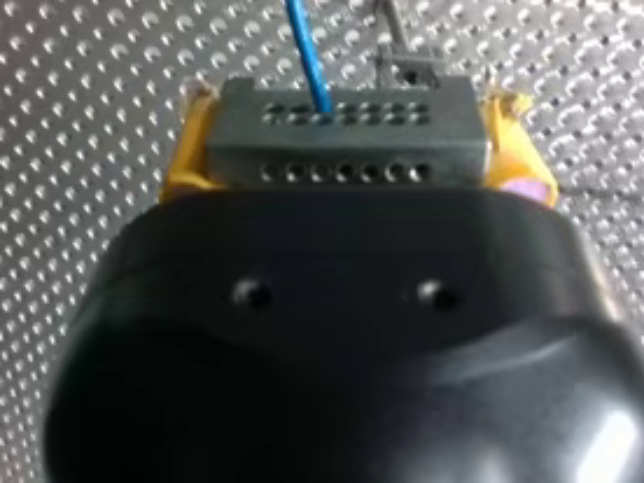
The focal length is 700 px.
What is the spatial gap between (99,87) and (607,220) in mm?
354

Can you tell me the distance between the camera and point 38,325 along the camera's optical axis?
0.545 m

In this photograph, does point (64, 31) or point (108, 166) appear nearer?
point (64, 31)

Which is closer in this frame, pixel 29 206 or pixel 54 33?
pixel 54 33

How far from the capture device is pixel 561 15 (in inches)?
16.39

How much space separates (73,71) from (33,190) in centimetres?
9.4

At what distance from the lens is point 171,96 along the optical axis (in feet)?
1.453

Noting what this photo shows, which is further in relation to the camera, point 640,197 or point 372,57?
point 640,197

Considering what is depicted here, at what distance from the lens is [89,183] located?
0.479 metres

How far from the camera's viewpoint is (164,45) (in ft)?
1.396

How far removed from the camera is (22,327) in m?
0.546

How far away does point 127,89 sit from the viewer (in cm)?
44.1

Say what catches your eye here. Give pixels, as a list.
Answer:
- grey connector [348, 138]
- blue cable [299, 33]

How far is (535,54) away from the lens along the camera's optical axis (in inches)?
16.85

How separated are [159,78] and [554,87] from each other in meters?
0.246

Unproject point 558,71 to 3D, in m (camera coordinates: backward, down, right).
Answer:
(-0.436, -0.105, 0.147)

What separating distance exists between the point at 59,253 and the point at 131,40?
171mm

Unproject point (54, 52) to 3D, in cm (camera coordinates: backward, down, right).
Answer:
(-42.8, -11.5, -16.3)
